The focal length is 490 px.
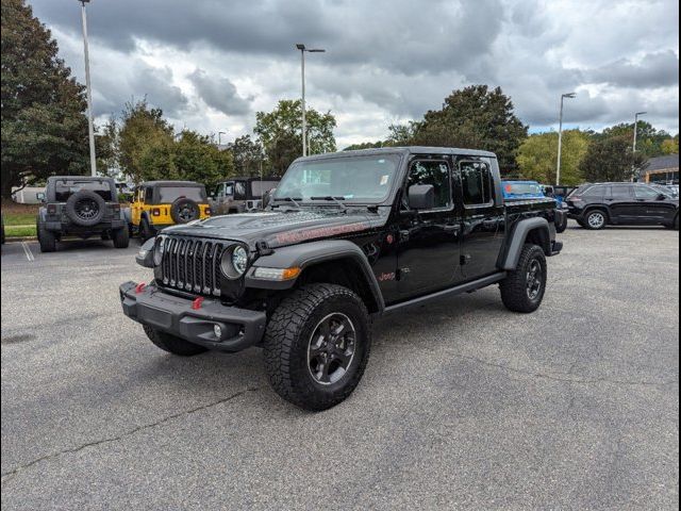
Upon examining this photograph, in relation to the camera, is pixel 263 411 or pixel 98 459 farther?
pixel 263 411

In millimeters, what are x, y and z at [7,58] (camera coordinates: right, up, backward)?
(-558, 331, -824)

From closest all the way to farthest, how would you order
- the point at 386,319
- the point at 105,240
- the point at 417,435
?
1. the point at 417,435
2. the point at 386,319
3. the point at 105,240

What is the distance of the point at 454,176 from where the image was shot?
189 inches

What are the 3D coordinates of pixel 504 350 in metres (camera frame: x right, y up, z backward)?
(1.51, -0.87, -4.51)

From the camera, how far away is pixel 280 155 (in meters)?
40.8

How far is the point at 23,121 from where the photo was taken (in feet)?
3.01

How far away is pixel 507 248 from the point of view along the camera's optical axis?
218 inches

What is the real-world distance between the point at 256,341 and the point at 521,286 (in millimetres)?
3591

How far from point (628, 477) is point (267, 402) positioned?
7.21 ft

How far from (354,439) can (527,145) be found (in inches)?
1746

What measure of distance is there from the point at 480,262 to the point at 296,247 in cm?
257

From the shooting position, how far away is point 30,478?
2.41 m

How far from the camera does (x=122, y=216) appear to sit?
1201cm

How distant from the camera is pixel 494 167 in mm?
5473

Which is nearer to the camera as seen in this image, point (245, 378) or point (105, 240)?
point (245, 378)

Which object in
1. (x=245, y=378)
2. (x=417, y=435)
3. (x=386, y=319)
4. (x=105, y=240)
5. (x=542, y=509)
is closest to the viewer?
(x=542, y=509)

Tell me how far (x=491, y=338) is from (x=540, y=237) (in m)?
1.94

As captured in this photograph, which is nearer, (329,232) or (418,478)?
(418,478)

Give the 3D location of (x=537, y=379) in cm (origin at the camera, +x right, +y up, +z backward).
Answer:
(155, -97, -385)

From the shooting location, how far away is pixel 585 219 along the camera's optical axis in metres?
17.1

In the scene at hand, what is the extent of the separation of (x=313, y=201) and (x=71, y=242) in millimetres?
11245

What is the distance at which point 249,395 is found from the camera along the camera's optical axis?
3557 millimetres
